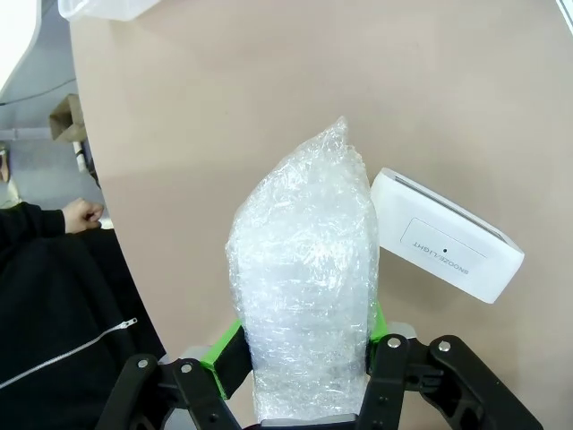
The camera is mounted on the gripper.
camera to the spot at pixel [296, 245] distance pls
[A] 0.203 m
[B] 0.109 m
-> B
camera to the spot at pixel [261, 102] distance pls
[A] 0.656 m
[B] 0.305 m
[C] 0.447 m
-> B
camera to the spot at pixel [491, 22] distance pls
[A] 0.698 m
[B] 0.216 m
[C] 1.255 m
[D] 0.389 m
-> B
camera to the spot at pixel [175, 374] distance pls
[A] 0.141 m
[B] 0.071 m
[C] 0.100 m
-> C
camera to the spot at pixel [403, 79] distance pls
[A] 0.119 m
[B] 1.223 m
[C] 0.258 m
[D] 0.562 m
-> C
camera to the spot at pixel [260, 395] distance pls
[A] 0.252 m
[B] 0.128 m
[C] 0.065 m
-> B
